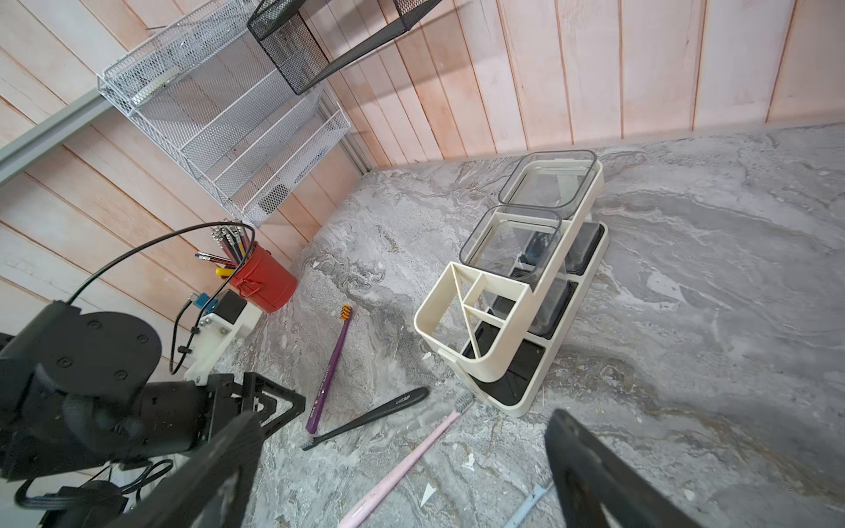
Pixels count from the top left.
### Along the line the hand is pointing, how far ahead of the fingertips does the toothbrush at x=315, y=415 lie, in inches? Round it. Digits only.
8

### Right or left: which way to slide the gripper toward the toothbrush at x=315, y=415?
left

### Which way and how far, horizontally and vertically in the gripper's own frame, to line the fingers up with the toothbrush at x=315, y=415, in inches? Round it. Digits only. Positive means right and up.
-5, -11

